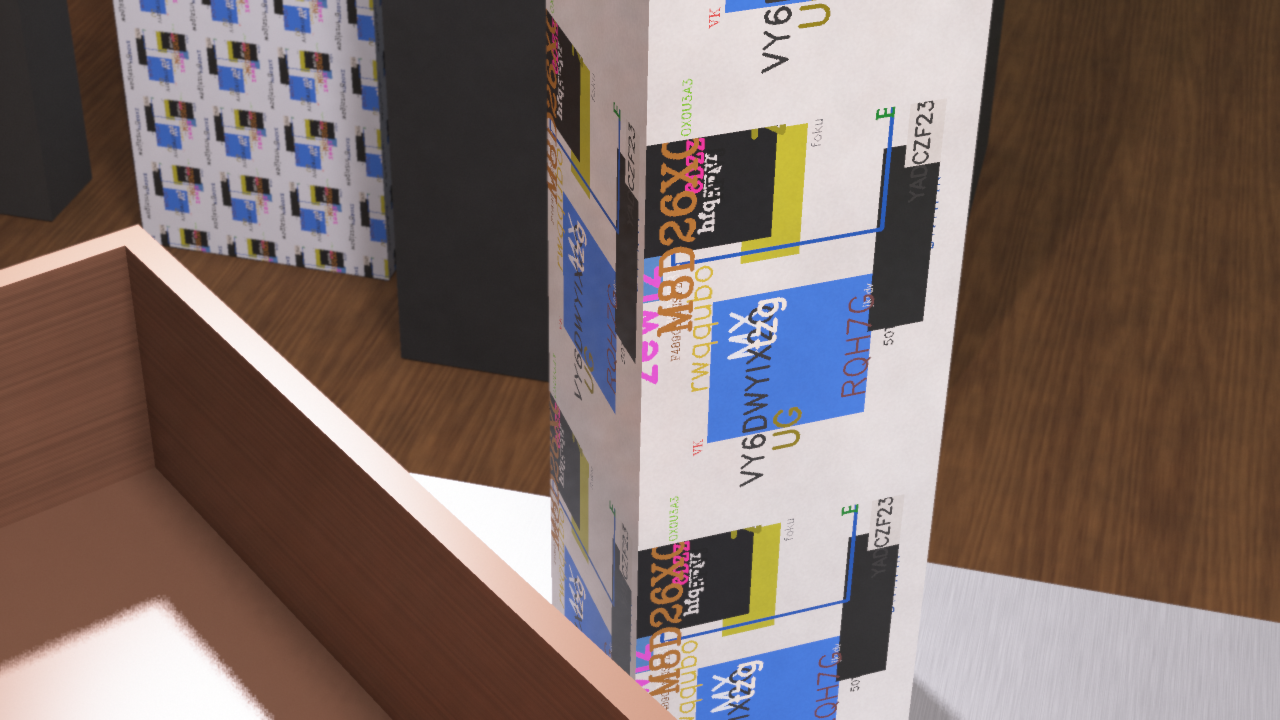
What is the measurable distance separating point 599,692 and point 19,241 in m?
2.170

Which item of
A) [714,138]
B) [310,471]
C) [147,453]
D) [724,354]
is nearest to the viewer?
[714,138]

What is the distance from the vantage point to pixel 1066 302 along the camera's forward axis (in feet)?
7.899

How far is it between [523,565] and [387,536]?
9.3 centimetres

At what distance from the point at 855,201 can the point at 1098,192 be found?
2.236 meters

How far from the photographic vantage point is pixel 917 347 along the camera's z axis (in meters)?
0.463

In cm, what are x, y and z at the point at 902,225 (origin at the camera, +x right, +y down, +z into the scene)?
(5.3, -2.7, 44.3)

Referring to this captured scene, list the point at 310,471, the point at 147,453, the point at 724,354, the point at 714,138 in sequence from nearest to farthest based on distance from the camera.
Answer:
1. the point at 714,138
2. the point at 724,354
3. the point at 310,471
4. the point at 147,453

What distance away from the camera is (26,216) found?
2.513m

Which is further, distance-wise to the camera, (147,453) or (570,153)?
(147,453)

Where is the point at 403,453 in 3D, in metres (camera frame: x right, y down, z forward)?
(-0.233, 0.092, 2.161)

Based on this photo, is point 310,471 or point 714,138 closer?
point 714,138

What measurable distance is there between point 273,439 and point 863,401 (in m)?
0.149

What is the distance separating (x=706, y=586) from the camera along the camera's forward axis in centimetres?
48.0

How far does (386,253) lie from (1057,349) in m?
0.733

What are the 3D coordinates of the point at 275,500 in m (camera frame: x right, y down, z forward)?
(-0.090, 0.035, 0.540)

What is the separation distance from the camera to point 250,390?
0.528 metres

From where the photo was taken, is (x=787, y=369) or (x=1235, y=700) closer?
(x=787, y=369)

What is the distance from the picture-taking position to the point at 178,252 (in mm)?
2463

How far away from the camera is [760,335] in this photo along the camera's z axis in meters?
0.446

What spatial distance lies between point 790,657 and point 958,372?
1817 mm

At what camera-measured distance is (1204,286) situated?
2439mm

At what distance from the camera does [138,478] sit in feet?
1.975
